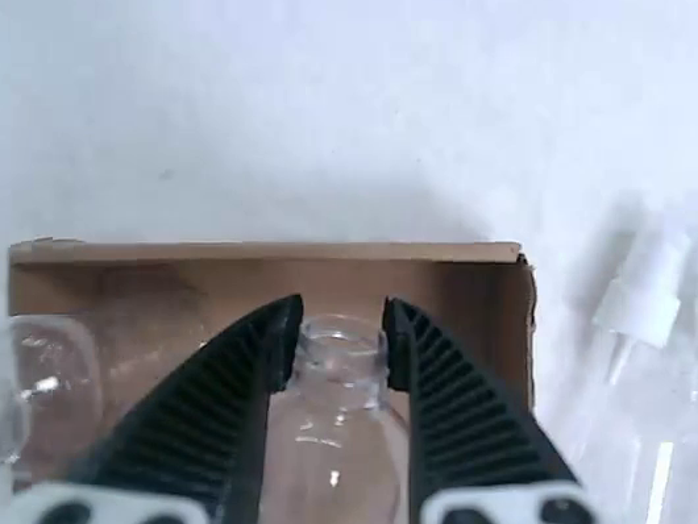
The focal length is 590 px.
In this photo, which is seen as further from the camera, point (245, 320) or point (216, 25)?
point (216, 25)

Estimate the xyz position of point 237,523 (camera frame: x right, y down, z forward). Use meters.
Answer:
(-0.016, 0.039, 0.089)

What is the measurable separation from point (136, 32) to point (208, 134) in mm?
48

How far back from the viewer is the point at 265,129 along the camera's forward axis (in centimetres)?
22.0

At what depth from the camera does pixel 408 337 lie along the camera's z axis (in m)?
0.123

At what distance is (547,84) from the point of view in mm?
201

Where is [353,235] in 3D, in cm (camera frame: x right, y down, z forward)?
(0.2, -1.0, 21.2)

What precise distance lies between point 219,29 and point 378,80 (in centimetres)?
6.4

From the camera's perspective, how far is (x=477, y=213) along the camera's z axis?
0.207 m

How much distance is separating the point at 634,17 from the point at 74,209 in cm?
21.5

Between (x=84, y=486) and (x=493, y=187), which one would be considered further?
(x=493, y=187)

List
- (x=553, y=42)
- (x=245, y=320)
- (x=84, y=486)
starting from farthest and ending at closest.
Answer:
1. (x=553, y=42)
2. (x=245, y=320)
3. (x=84, y=486)

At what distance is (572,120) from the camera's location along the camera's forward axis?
0.200 metres

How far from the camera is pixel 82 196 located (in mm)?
234

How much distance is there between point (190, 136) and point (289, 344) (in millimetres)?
127

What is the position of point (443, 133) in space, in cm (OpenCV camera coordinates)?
(3.3, -4.5, 20.8)

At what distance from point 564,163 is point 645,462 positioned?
0.110 metres

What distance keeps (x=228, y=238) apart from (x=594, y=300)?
13.3 centimetres

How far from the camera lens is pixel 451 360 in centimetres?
11.6

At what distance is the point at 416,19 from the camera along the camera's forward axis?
0.209m

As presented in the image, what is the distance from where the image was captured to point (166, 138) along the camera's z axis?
0.228m

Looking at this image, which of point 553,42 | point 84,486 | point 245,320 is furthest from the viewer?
point 553,42

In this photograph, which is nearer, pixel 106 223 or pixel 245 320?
pixel 245 320
